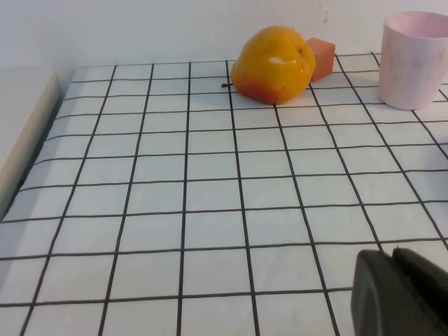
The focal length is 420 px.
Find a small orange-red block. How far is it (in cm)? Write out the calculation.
Pixel: (321, 57)
Edges: (319, 39), (324, 76)
Size in the image = sqrt((324 - 319)^2 + (76 - 39)^2) = 37 px
Physical size ≈ 4.6 cm
Distance = focal length * physical size / size in the image = 420 * 4.6 / 37 = 52.2 cm
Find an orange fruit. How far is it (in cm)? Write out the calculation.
Pixel: (273, 64)
Edges: (258, 100), (293, 29)
Size in the image = sqrt((293 - 258)^2 + (100 - 29)^2) = 79 px
Physical size ≈ 8.3 cm
Distance = focal length * physical size / size in the image = 420 * 8.3 / 79 = 44.1 cm
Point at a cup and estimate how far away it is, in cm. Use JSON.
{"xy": [413, 59], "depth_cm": 43.0}
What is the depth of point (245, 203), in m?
0.362
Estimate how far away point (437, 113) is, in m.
0.466
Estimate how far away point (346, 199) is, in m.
0.363
